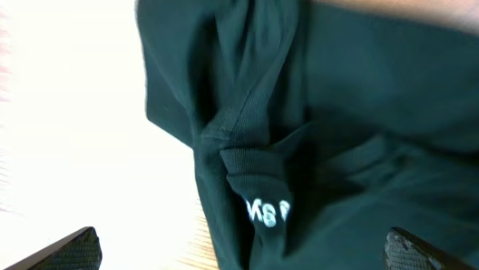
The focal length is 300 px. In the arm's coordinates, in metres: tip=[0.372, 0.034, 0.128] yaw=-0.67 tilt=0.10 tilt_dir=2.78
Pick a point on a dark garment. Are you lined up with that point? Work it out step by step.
Dark garment: pixel (349, 115)
Spot straight below the gripper: (261, 102)
Error right in the picture ≈ 0.066 m
Error up in the picture ≈ -0.012 m
Picture right, in the arm's axes = (cos(yaw), sin(yaw)) = (cos(-0.67), sin(-0.67)) = (0.784, -0.621)
Picture up, in the arm's axes = (-sin(yaw), cos(yaw)) = (0.621, 0.784)
Move = error right × picture right + error up × picture up = 0.066 × (0.784, -0.621) + (-0.012) × (0.621, 0.784) = (0.044, -0.050) m
Target = tip + move = (0.372, 0.034) + (0.044, -0.050) = (0.416, -0.016) m
Length of the move = √(0.044² + (-0.050)²) = 0.067 m
Lined up (within 0.02 m)? 0.067 ≥ 0.02, so no
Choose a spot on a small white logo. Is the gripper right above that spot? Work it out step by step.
Small white logo: pixel (260, 211)
Spot straight below the gripper: (261, 102)
Error right in the picture ≈ 0.004 m
Error up in the picture ≈ -0.087 m
Picture right, in the arm's axes = (cos(yaw), sin(yaw)) = (cos(-0.67), sin(-0.67)) = (0.784, -0.621)
Picture up, in the arm's axes = (-sin(yaw), cos(yaw)) = (0.621, 0.784)
Move = error right × picture right + error up × picture up = 0.004 × (0.784, -0.621) + (-0.087) × (0.621, 0.784) = (-0.051, -0.071) m
Target = tip + move = (0.372, 0.034) + (-0.051, -0.071) = (0.321, -0.037) m
Length of the move = √((-0.051)² + (-0.071)²) = 0.087 m
Lined up (within 0.02 m)? 0.087 ≥ 0.02, so no
